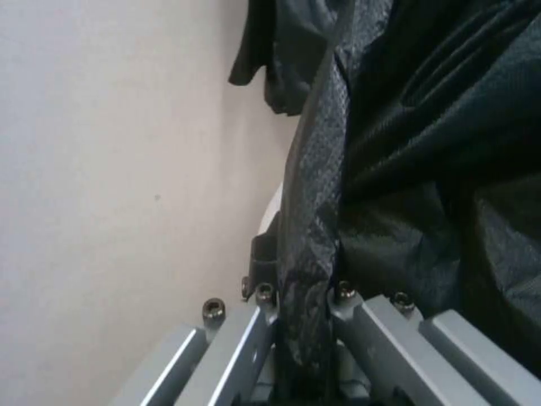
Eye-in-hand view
[request] Estimate the distance from the camera to the spot at pixel (x=159, y=53). Report lengths in centimeters.
[reply] 28.9 cm.
[request] Estimate the distance from the camera to the spot at pixel (x=81, y=31). Report lengths in centimeters.
[reply] 26.0 cm.
[request] Estimate the distance from the camera to the spot at pixel (x=114, y=251). Report lengths in centimeters.
[reply] 35.0 cm.
[request] Estimate the distance from the camera to the spot at pixel (x=96, y=318). Report lengths in centimeters.
[reply] 37.8 cm.
[request] Estimate the distance from the camera to the spot at pixel (x=23, y=213). Report lengths in centimeters.
[reply] 30.0 cm.
[request] Estimate the distance from the camera to the spot at pixel (x=45, y=98). Report lengths in centimeters.
[reply] 27.0 cm.
[request] How far off is the spot at pixel (x=146, y=190) from whoever took this picture in centimeters?
[reply] 33.7 cm.
[request] Length of the straight line joining the spot at pixel (x=81, y=31) and the spot at pixel (x=159, y=53) in centimeters?
[reply] 7.0 cm.
